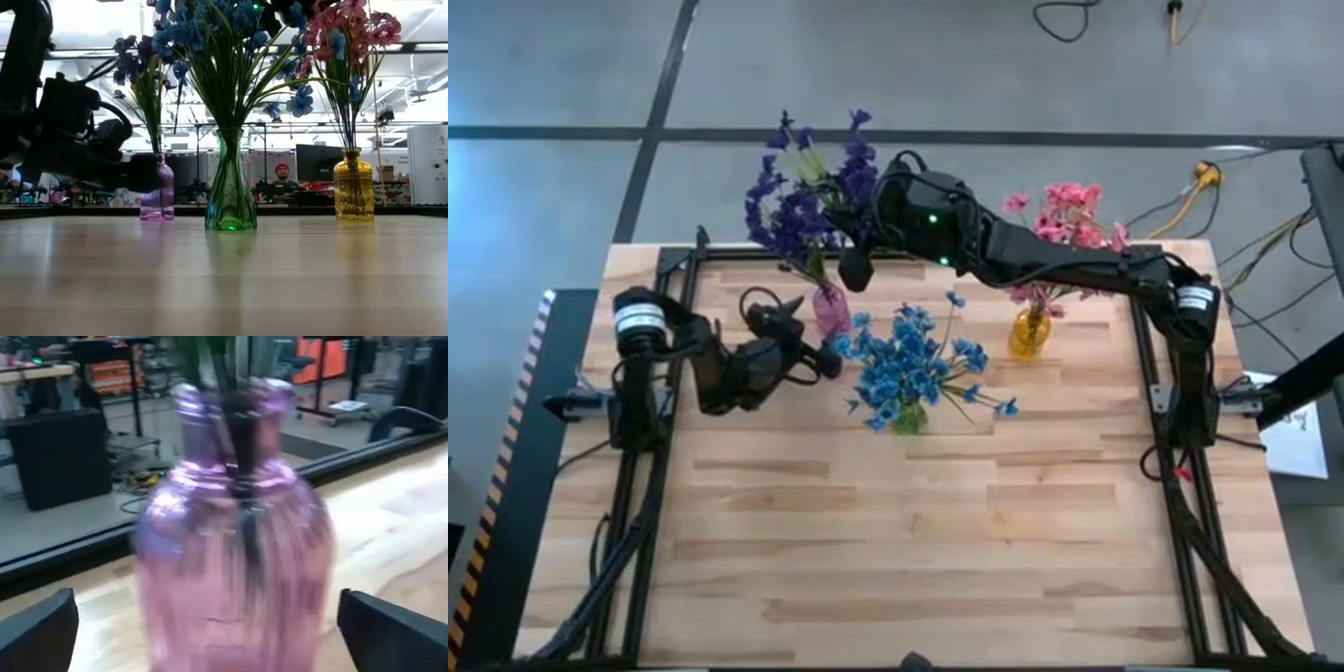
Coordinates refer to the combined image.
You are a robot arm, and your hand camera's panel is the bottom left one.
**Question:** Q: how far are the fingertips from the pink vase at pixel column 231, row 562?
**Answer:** ~2.2 centimeters

